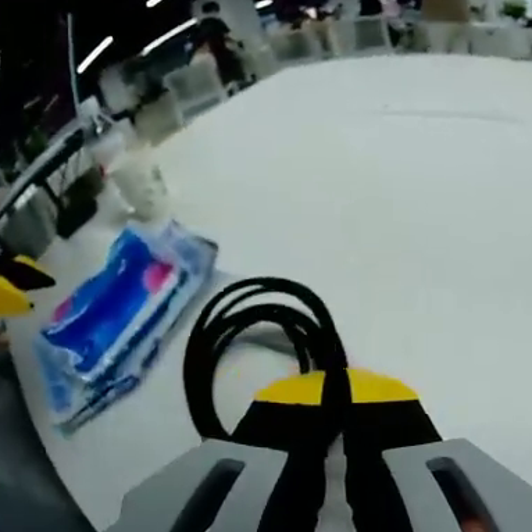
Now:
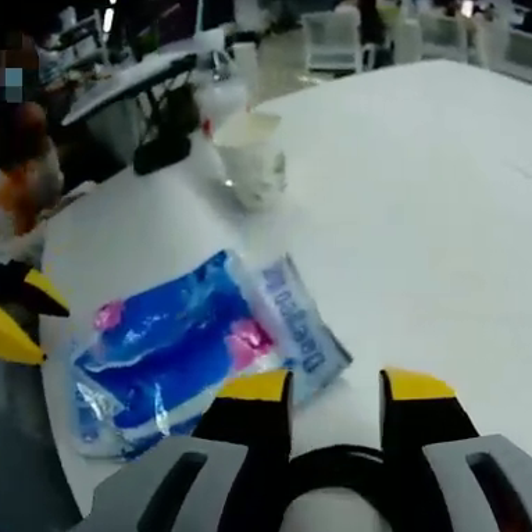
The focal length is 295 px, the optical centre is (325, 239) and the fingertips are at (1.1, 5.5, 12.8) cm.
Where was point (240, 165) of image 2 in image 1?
[130, 184]
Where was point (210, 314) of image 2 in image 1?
[125, 261]
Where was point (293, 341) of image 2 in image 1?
[183, 258]
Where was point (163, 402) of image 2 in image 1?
[107, 341]
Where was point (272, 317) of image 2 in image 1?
[167, 251]
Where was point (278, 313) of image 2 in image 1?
[169, 247]
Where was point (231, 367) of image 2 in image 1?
[148, 295]
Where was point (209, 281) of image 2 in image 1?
[119, 241]
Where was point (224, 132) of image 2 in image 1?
[113, 166]
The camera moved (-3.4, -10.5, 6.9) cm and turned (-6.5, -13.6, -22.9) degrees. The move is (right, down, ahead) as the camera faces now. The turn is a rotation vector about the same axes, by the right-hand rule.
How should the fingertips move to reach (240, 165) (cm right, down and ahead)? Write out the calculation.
Match in image 1: (130, 184)
Lens distortion: too large to triangulate
Depth ≈ 23.8 cm
Right of the camera ≈ -7.2 cm
Down from the camera ≈ -6.2 cm
Offset = (right, down, depth) − fingertips = (-7.2, -6.2, 23.8) − (1.1, 5.5, 12.8) = (-8.3, -11.7, 11.0) cm
Between the fingers? no
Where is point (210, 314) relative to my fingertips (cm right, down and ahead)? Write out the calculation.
Match in image 1: (125, 261)
Lens distortion: too large to triangulate
Depth ≈ 15.9 cm
Right of the camera ≈ -6.7 cm
Down from the camera ≈ 4.4 cm
Offset = (right, down, depth) − fingertips = (-6.7, 4.4, 15.9) − (1.1, 5.5, 12.8) = (-7.8, -1.1, 3.1) cm
Between the fingers? no
